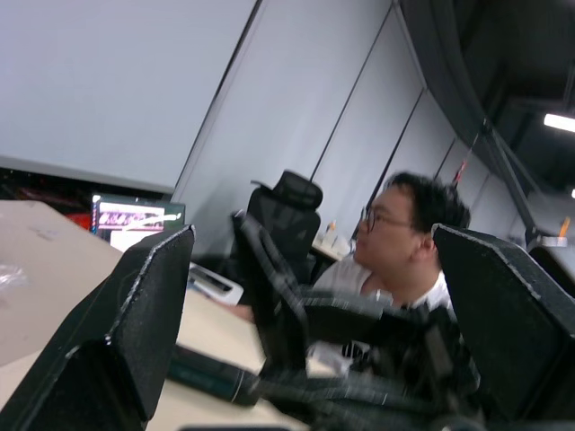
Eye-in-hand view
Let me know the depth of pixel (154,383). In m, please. 0.072
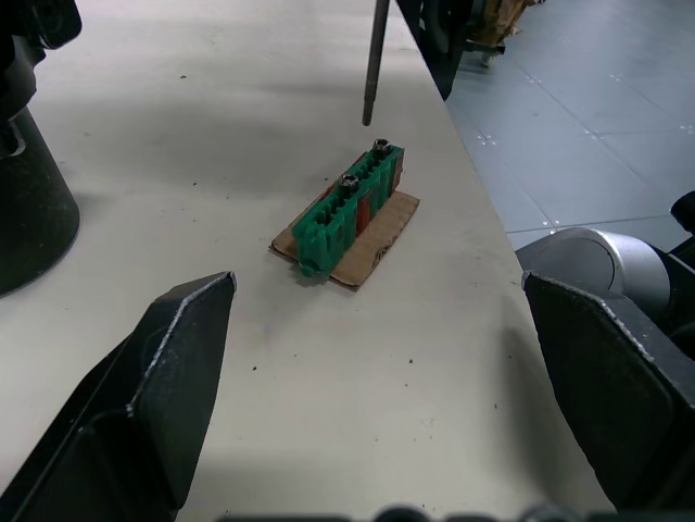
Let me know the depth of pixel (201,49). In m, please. 0.212
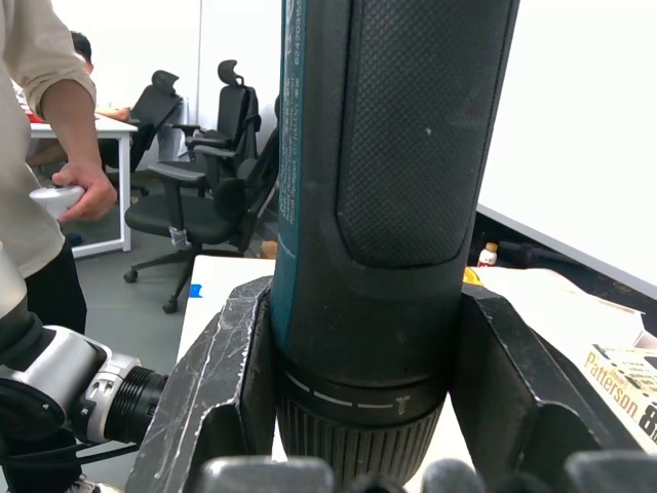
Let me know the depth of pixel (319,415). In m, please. 0.077
